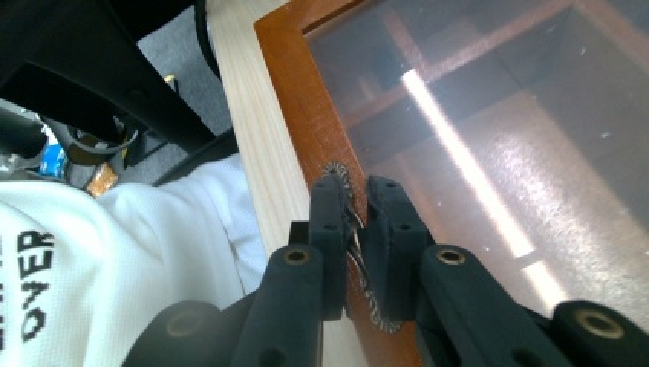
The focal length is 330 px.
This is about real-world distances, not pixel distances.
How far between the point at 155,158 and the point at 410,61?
1.445m

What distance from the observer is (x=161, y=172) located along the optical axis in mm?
1384

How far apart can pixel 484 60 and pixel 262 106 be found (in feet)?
0.525

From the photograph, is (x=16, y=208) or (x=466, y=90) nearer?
(x=466, y=90)

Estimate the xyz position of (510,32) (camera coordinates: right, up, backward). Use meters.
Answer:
(0.110, 0.089, -0.195)

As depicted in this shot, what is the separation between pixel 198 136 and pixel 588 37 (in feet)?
1.545

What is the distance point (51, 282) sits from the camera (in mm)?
249

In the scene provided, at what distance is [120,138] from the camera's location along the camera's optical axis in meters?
1.410

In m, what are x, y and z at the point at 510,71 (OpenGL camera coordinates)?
(0.105, 0.063, -0.187)

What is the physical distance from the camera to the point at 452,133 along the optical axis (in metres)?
0.185

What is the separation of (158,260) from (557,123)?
0.304 metres

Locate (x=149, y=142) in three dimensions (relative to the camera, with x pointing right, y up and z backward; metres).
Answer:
(-0.766, 0.176, -1.452)

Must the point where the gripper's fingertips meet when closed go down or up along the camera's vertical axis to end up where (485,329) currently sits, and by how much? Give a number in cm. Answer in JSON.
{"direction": "down", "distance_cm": 1.6}

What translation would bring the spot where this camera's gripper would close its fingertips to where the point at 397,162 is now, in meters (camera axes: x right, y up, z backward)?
(0.032, 0.018, -0.075)

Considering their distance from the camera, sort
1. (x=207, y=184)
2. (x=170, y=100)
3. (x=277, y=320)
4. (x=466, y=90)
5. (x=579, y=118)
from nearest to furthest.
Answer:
(x=277, y=320)
(x=579, y=118)
(x=466, y=90)
(x=207, y=184)
(x=170, y=100)

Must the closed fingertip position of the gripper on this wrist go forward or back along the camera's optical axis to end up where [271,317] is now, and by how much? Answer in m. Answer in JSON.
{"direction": "back", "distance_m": 0.058}

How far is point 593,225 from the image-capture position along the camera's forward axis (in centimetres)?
13.8

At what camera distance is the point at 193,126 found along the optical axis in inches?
19.36

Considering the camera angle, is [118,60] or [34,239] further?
[118,60]

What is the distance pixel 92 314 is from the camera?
0.253 metres

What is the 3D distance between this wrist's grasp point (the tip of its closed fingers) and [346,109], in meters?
0.114

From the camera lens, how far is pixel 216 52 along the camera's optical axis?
0.310 m

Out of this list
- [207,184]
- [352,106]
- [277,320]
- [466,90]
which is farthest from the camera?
[207,184]

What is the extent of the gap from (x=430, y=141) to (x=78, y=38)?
0.354 meters

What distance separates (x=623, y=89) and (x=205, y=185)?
1.079ft

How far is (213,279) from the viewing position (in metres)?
0.301

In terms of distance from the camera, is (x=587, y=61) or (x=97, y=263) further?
(x=97, y=263)
